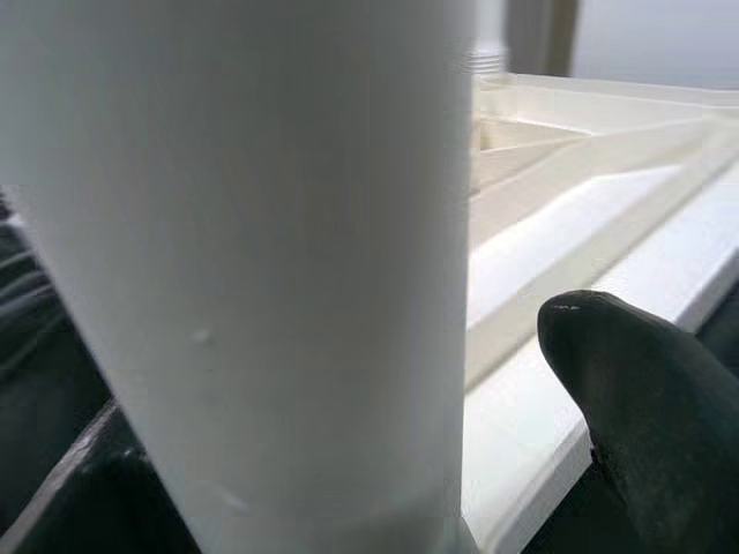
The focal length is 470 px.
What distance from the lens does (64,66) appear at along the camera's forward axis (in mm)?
69

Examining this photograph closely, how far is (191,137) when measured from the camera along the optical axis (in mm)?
73

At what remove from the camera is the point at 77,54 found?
0.07 meters

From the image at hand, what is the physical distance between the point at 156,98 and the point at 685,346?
0.305 feet

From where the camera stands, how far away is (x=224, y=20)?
6.9 cm

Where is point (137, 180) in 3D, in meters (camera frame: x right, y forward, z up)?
(-0.038, 0.076, 0.015)

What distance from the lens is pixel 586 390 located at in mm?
81

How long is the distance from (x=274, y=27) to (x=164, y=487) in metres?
0.07

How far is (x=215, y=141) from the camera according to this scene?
0.07m

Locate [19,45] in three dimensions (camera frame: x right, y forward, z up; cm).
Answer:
(-4.8, 6.4, 3.1)

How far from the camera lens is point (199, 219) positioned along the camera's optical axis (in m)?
0.08

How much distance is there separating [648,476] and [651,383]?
0.01 meters

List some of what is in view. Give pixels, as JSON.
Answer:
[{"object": "leg", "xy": [265, 264]}]

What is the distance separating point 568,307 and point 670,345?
0.02 metres

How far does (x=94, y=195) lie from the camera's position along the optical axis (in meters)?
0.08
